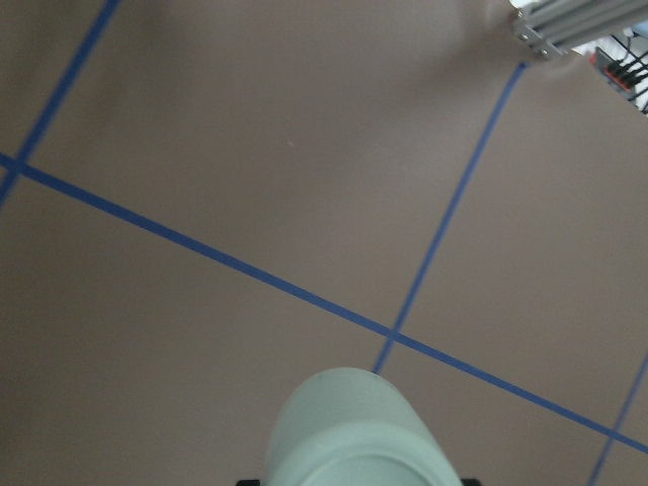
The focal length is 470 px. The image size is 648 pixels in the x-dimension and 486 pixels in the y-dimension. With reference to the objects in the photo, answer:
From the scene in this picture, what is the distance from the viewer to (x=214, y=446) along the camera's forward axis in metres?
0.477

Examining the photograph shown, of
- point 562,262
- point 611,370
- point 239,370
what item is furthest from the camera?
point 611,370

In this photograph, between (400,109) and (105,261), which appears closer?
(105,261)

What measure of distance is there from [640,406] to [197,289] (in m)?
0.692

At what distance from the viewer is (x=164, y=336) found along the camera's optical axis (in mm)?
446

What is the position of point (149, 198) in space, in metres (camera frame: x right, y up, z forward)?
(-0.159, 0.042, 0.428)

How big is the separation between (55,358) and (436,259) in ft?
1.317

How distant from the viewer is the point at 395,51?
0.499 m

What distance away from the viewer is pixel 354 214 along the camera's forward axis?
0.503 m

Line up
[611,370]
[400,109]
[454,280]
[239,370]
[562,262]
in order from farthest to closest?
[611,370] → [562,262] → [454,280] → [400,109] → [239,370]

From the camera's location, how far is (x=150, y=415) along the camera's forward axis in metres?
0.450

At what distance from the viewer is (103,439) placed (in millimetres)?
437

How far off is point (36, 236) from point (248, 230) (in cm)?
18.2

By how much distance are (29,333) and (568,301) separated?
62.6 cm

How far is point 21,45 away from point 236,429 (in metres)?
0.400

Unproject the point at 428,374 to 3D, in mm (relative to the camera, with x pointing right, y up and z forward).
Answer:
(126, -155, 563)

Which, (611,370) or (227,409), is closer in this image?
(227,409)

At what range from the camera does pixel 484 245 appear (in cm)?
57.1

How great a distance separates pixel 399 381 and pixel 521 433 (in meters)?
0.218

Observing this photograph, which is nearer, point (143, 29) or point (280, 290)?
point (143, 29)

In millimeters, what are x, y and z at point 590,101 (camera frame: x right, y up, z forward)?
(345, 185, 605)

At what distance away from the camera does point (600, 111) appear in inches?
24.16

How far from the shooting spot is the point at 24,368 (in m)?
0.407
